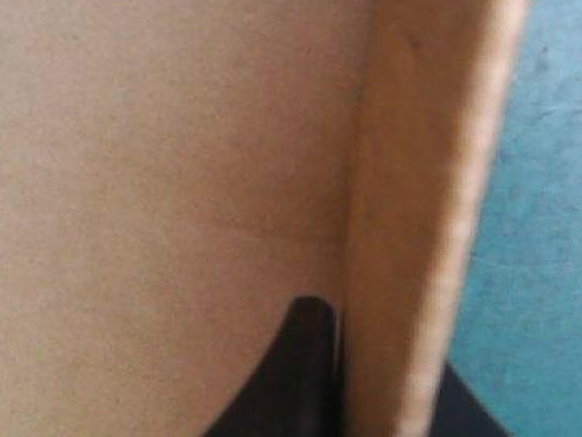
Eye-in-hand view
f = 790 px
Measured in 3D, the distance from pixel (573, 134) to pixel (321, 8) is 5.8 centimeters.
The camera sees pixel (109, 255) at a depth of 16.8 centimeters.
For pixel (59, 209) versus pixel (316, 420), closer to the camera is pixel (316, 420).
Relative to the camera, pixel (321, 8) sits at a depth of 15.1 centimeters.
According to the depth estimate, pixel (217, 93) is 15.7 centimeters from the camera.
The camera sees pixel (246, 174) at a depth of 16.1 centimeters.
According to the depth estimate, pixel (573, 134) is 15.9 centimeters from the camera.
